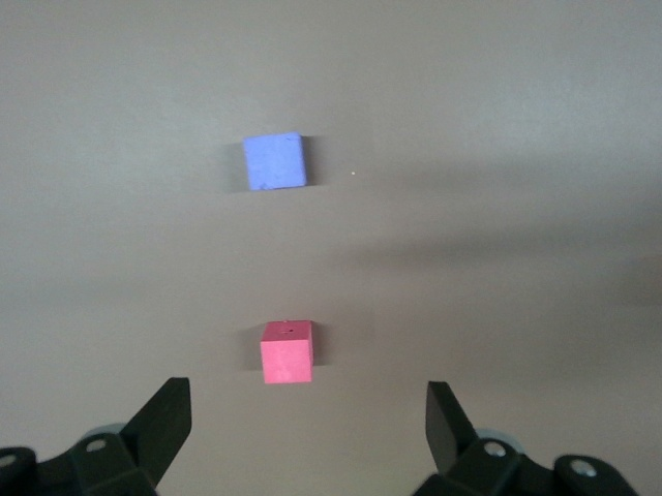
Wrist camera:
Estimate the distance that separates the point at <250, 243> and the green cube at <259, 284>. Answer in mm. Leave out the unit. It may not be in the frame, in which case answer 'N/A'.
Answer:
N/A
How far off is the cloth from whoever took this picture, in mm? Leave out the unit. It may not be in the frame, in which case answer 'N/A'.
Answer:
N/A
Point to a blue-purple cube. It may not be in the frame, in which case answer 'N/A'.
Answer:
<274, 161>
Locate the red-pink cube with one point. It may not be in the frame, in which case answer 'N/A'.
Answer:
<287, 352>
